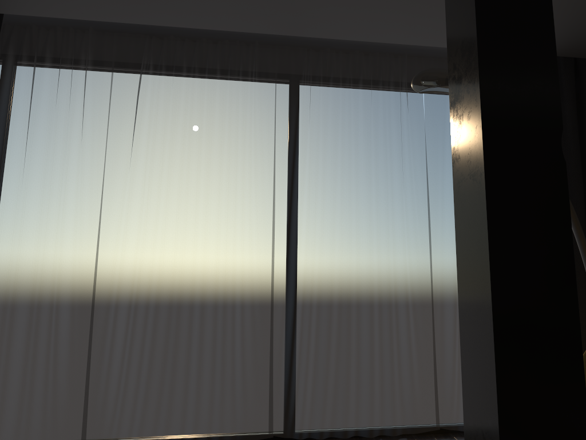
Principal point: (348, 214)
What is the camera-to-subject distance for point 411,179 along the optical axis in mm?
3592

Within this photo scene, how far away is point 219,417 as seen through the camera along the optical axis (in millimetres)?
3110

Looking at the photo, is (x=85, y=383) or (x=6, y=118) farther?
(x=6, y=118)

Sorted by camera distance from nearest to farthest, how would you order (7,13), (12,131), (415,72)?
1. (7,13)
2. (12,131)
3. (415,72)

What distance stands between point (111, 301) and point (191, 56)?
174 centimetres

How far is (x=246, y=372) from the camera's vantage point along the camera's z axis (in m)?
3.17

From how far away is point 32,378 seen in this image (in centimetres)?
297

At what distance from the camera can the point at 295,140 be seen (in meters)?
3.57

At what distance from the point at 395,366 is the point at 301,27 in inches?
88.4

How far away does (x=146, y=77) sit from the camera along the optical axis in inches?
133

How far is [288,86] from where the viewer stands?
3.58 metres

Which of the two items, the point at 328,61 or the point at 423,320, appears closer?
the point at 423,320

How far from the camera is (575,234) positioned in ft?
8.43

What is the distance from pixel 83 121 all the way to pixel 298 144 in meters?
1.40

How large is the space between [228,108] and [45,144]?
1.19 metres

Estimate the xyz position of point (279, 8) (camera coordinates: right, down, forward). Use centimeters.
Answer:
(-39, -117, 285)

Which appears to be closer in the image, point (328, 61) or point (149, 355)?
point (149, 355)

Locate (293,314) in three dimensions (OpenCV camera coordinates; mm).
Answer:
(-358, 644, 3268)

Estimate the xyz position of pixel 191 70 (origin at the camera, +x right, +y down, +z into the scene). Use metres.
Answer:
(-1.09, -1.00, 3.50)

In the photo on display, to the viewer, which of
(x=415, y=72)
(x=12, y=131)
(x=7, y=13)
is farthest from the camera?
(x=415, y=72)

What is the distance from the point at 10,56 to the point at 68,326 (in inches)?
71.0

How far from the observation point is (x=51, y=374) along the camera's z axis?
300 centimetres

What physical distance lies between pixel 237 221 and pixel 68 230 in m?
1.04
